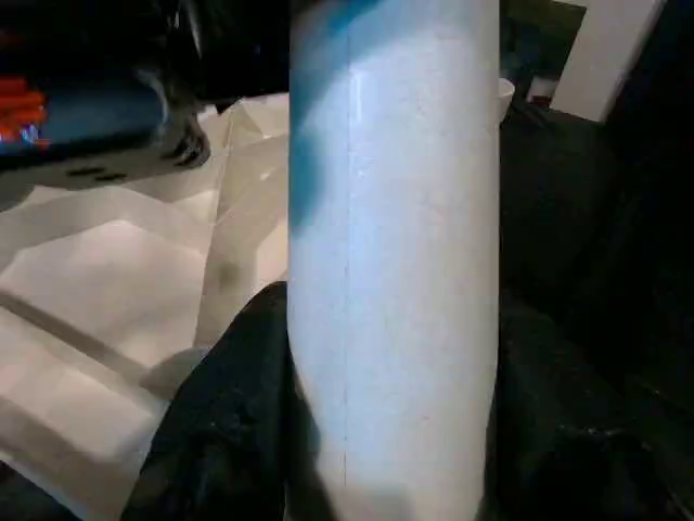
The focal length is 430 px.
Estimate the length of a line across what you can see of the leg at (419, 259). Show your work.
Physical size ≈ 4.0 cm
Edge pixels: (290, 259), (498, 260)
Size in the image = √((498 − 290)² + (260 − 259)²) = 208 px
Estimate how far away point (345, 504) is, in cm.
7.4
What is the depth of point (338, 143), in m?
0.075
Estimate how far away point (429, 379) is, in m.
0.073
